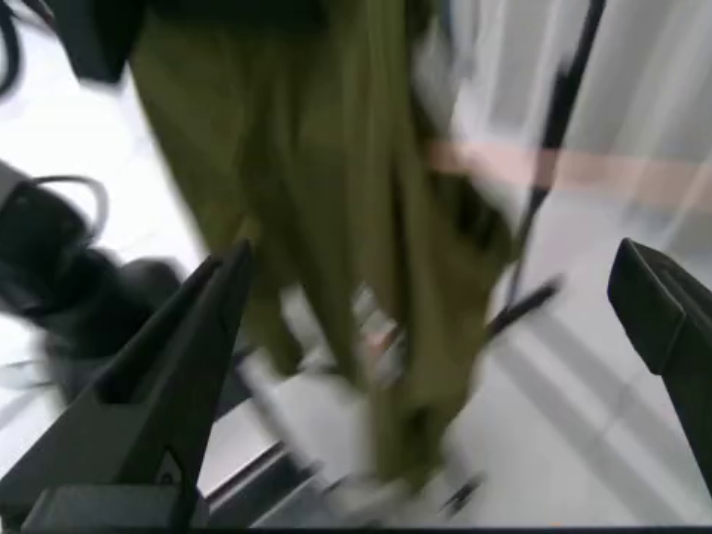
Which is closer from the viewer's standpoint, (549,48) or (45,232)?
(45,232)

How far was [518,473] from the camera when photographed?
1.05 m

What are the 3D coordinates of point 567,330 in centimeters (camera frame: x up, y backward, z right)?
(-17.0, -124.6, 56.9)

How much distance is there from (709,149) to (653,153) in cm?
14.2

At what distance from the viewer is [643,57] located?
121.6cm

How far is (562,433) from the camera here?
108.7cm

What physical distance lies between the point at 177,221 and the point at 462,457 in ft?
3.79

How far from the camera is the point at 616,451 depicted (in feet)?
3.43

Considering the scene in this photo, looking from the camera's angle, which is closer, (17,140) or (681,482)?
(681,482)

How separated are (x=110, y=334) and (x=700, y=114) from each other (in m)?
1.37

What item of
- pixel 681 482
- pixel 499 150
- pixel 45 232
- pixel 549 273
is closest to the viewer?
pixel 45 232

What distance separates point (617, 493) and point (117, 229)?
164.8cm

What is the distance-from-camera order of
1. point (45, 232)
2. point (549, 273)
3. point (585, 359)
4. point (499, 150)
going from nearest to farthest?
point (45, 232), point (585, 359), point (549, 273), point (499, 150)

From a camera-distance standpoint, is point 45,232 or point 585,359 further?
point 585,359

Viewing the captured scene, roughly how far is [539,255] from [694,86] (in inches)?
22.99

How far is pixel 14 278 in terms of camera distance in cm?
36.4

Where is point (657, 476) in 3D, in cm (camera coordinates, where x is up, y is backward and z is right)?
(-46.7, -100.1, 67.0)

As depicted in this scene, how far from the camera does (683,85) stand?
1.14 m

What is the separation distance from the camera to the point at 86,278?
0.42 meters

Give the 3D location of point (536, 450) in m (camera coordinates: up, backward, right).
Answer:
(-0.424, -1.073, 0.417)

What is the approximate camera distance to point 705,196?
1186 mm

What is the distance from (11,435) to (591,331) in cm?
148.9

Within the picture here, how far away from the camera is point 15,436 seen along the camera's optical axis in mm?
1228
